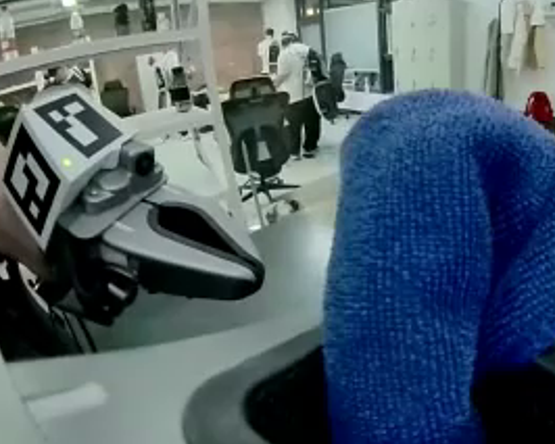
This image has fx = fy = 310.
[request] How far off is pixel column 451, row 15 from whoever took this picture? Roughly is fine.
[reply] approximately 2.6 metres
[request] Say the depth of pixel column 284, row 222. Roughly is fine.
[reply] approximately 2.1 metres
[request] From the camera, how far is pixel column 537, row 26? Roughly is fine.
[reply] approximately 1.9 metres
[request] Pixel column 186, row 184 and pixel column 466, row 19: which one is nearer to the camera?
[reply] pixel column 186, row 184
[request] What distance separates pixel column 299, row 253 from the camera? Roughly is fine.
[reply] approximately 1.8 metres
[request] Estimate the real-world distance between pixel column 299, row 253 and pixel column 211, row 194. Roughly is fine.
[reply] approximately 0.5 metres
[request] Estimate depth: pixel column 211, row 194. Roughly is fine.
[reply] approximately 1.8 metres
